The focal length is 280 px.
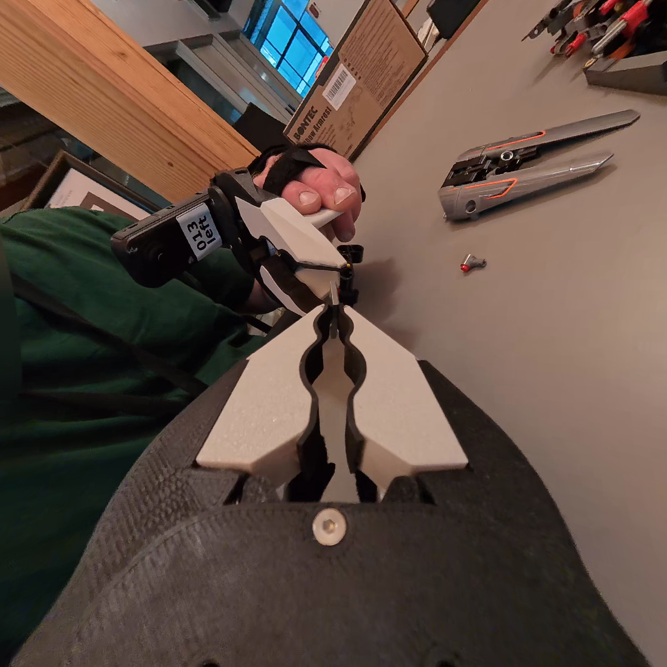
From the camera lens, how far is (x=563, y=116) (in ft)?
0.646

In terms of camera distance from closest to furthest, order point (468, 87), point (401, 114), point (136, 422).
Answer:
point (136, 422), point (468, 87), point (401, 114)

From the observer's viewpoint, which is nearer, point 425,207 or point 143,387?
point 143,387

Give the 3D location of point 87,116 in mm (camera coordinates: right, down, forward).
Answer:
(-485, -427, 551)

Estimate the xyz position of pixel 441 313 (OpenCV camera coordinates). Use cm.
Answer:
(7.5, -1.4, 19.6)

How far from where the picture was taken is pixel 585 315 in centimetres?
12.5

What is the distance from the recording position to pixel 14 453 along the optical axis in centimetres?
18.9

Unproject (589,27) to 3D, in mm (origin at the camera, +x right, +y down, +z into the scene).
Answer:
(175, -209, 192)

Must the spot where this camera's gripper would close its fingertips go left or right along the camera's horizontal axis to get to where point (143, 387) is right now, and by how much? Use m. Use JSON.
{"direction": "left", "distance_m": 0.177}

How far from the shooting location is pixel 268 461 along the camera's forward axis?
64mm

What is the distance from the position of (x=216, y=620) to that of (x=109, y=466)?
237 millimetres

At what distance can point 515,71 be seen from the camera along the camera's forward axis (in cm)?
27.9

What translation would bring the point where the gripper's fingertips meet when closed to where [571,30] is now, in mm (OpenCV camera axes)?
(183, -218, 63)

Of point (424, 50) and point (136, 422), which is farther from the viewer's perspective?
point (424, 50)

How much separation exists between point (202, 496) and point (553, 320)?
159 millimetres

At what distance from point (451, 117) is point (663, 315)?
34.9 cm

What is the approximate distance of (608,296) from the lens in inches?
4.81

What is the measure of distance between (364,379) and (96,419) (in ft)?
0.830

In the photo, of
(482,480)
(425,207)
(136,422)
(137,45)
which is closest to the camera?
(482,480)

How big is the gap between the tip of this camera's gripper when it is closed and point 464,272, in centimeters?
10.6

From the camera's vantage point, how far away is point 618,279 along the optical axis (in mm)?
122

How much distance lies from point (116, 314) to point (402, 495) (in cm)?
32.9

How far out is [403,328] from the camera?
22.0 cm

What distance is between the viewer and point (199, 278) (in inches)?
16.17

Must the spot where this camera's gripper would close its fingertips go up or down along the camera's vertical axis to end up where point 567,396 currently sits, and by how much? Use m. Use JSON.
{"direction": "down", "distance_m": 0.041}

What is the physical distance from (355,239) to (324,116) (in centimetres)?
37.7

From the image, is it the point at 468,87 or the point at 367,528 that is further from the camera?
the point at 468,87
